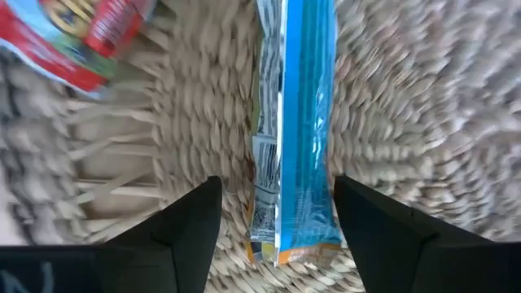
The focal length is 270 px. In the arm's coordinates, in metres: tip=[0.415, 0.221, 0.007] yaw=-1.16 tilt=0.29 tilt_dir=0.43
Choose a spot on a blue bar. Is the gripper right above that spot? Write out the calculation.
Blue bar: pixel (305, 122)
Where the gripper would land: (284, 189)
Error right in the image: about 0.005 m
Error up in the image: about 0.027 m
Image right, in the arm's axes = (cos(yaw), sin(yaw)) = (cos(-1.16), sin(-1.16)) = (0.399, -0.917)
Image up, in the arm's axes = (-sin(yaw), cos(yaw)) = (0.917, 0.399)
Move = error right * image right + error up * image up = 0.005 * (0.399, -0.917) + 0.027 * (0.917, 0.399) = (0.027, 0.006) m
Goal = tip + move = (0.415, 0.221) + (0.027, 0.006) = (0.442, 0.227) m
Distance to move = sqrt(0.027^2 + 0.006^2) = 0.028 m
Lined up (within 0.02 m)? 0.028 >= 0.02, so no
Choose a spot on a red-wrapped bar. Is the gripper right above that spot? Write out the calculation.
Red-wrapped bar: pixel (81, 41)
Where the gripper would land: (284, 189)
Error right in the image: about -0.067 m
Error up in the image: about 0.053 m
Image right, in the arm's axes = (cos(yaw), sin(yaw)) = (cos(-1.16), sin(-1.16)) = (0.399, -0.917)
Image up, in the arm's axes = (-sin(yaw), cos(yaw)) = (0.917, 0.399)
Move = error right * image right + error up * image up = -0.067 * (0.399, -0.917) + 0.053 * (0.917, 0.399) = (0.022, 0.083) m
Goal = tip + move = (0.415, 0.221) + (0.022, 0.083) = (0.437, 0.304) m
Distance to move = sqrt(0.022^2 + 0.083^2) = 0.086 m
Lined up (within 0.02 m)? 0.086 >= 0.02, so no
